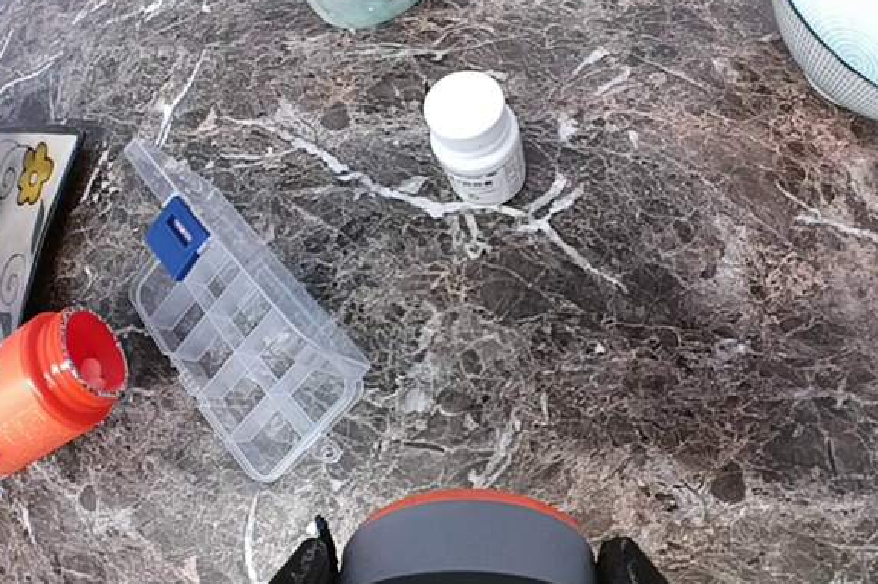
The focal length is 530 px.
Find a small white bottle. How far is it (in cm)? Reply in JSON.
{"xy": [476, 142], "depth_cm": 17.4}
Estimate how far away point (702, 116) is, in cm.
21.6
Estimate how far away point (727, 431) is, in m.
0.190
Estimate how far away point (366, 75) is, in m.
0.252
